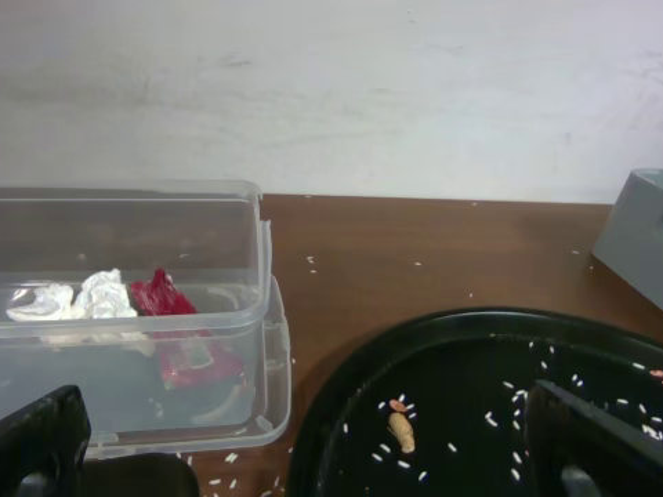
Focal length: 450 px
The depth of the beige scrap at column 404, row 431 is 289 mm.
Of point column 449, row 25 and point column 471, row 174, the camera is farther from point column 471, row 174.
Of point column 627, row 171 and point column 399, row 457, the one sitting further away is point column 627, row 171.
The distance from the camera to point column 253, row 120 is 578 mm.
